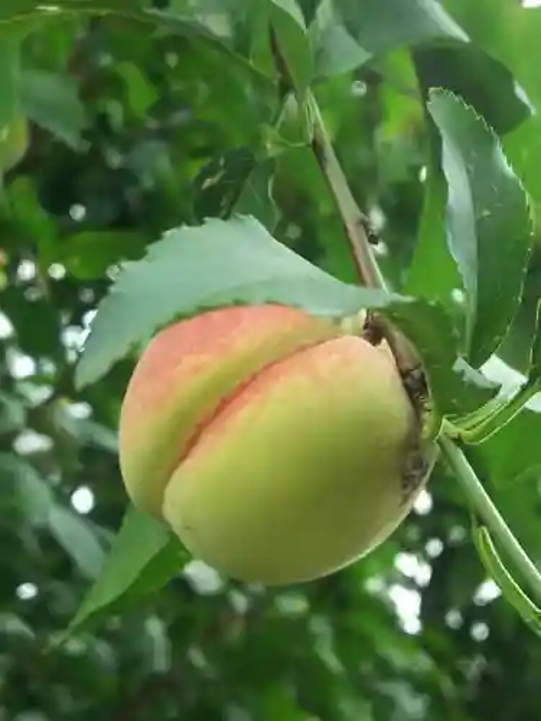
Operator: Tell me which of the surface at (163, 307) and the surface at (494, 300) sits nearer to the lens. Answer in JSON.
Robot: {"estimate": "surface at (163, 307)"}
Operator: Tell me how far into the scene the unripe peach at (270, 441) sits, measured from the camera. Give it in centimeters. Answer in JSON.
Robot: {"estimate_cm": 39.6}
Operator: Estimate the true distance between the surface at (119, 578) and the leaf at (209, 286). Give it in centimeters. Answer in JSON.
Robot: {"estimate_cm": 15.5}
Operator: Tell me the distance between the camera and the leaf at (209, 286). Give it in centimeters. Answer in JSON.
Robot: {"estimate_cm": 35.0}
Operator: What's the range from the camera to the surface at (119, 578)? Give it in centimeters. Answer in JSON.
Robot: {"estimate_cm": 48.9}
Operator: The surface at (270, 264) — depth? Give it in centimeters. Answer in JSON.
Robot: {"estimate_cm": 36.2}
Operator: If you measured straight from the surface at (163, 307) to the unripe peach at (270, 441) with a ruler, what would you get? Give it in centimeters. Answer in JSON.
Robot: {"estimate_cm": 5.9}
